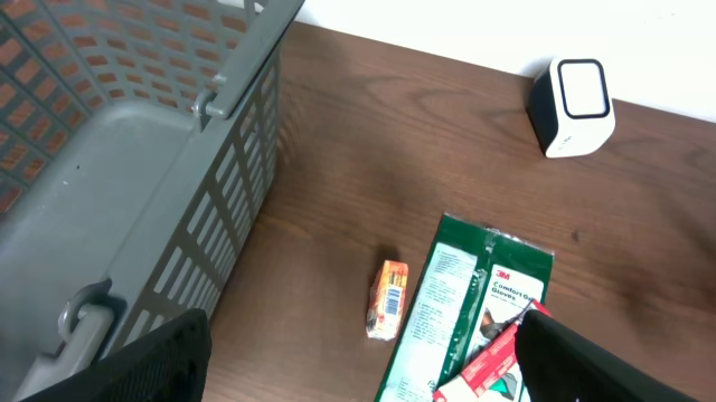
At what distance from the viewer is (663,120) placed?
0.591 metres

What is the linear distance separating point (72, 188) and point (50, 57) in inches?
5.31

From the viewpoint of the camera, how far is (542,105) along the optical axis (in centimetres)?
51.8

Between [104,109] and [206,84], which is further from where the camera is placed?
[104,109]

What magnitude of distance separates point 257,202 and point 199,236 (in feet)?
0.508

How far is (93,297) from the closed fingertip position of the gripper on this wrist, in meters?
0.101

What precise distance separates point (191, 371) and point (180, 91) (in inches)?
15.57

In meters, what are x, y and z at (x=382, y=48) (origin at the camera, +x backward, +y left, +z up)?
(-0.584, -0.035, 0.247)

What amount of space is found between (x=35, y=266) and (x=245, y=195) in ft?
0.796

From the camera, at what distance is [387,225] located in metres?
0.454

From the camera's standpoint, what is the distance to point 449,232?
1.481ft

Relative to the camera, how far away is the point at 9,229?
0.363 meters

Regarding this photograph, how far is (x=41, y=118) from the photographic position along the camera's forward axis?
36.8 cm

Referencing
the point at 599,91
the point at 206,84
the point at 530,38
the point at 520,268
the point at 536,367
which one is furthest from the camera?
the point at 530,38

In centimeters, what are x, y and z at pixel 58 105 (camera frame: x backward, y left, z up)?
(-38.1, 32.0, 10.2)

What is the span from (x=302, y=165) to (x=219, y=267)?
0.200 meters

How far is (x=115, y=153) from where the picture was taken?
0.421 metres

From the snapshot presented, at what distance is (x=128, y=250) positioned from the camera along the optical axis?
0.144 m

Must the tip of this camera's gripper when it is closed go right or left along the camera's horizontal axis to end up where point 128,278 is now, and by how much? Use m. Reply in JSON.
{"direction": "left", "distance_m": 0.089}

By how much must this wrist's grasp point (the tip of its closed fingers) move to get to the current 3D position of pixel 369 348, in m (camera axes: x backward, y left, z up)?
(-0.296, -0.011, -0.126)

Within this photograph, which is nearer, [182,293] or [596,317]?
[182,293]

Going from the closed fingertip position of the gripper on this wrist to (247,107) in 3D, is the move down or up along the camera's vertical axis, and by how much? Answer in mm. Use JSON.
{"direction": "up", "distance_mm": 94}

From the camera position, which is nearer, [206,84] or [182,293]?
[182,293]

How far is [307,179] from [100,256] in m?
0.239

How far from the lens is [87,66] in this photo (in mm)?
391

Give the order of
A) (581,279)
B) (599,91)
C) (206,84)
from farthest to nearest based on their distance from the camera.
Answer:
(599,91) → (581,279) → (206,84)

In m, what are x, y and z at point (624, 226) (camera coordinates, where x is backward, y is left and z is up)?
(-0.495, -0.364, -0.034)
